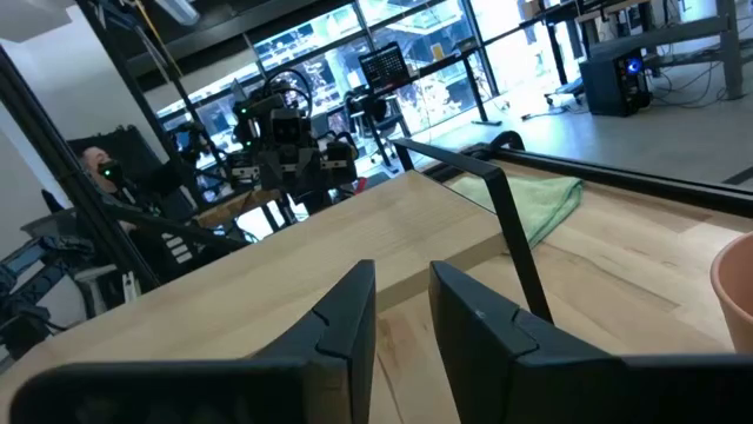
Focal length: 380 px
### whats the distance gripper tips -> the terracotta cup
approx. 20.5 centimeters

